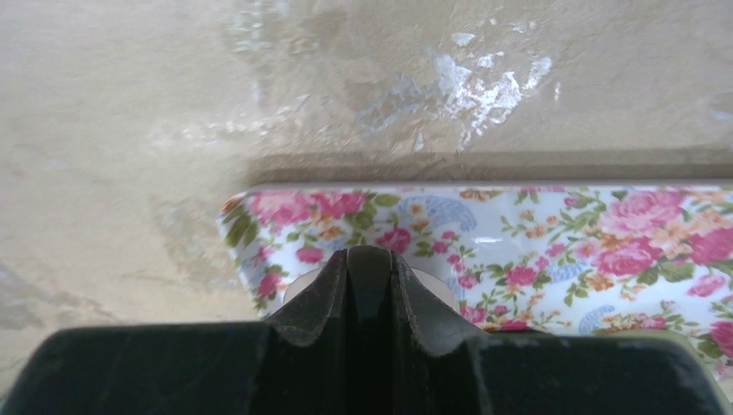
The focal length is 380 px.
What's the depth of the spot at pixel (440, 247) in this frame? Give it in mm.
roughly 203mm
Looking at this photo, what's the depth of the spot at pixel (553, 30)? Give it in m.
roughly 0.133m
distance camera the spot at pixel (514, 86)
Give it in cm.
roughly 14.7cm
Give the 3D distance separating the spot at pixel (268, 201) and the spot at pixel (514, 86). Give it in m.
roughly 0.126m
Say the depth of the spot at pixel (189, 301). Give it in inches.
roughly 10.3in
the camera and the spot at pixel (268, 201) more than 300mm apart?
no
